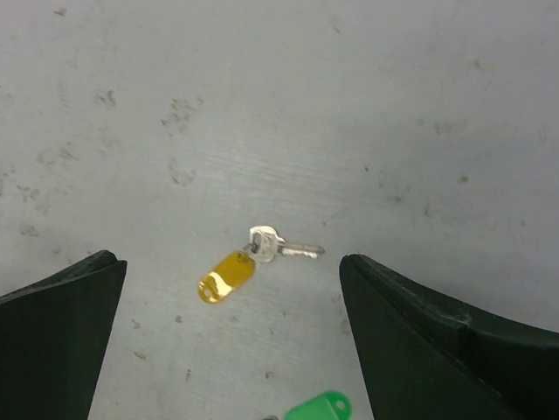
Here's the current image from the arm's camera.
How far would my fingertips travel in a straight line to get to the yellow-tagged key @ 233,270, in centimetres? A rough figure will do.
13 centimetres
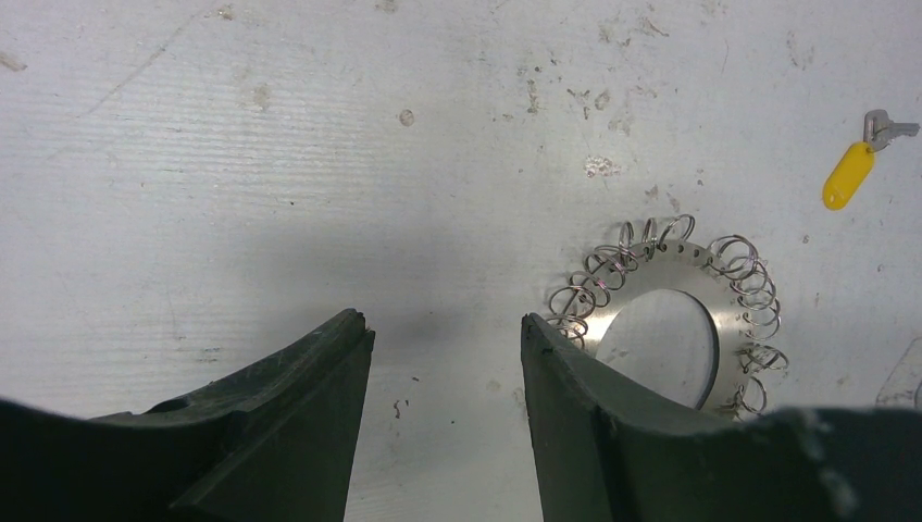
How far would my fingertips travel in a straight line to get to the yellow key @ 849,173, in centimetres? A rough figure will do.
30 centimetres
